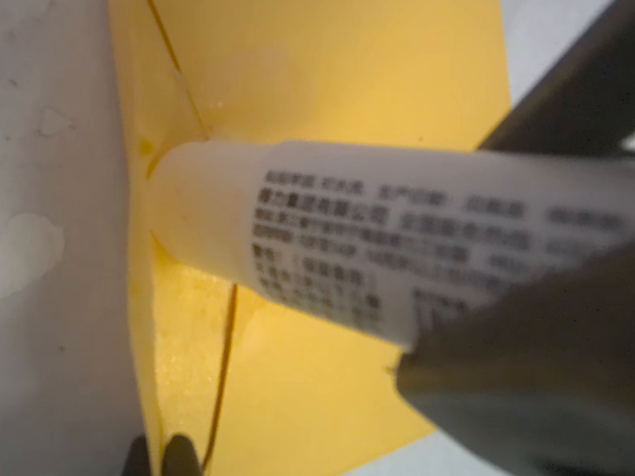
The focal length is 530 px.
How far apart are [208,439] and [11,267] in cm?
4.9

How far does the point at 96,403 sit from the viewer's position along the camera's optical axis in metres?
0.092

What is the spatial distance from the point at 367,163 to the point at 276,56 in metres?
0.046

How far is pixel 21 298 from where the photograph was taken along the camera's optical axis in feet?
0.271

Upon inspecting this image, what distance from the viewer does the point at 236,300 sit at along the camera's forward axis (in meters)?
0.108

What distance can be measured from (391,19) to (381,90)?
0.017 metres

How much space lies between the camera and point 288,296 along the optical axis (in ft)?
0.262

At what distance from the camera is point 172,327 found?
0.099 m

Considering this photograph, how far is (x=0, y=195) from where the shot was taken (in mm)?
79

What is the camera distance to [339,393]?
4.95 inches

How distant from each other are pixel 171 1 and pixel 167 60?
0.036ft

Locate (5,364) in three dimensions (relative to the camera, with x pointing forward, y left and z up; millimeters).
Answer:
(82, 52, -21)

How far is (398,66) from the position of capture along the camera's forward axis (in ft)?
0.427

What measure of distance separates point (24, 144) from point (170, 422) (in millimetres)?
55

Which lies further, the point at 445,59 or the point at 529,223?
the point at 445,59

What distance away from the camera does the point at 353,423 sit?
12.9 centimetres

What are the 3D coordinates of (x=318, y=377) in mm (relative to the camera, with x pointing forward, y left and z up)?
(122, 1, -27)

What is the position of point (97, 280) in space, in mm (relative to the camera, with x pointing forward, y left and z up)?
(91, 40, -8)
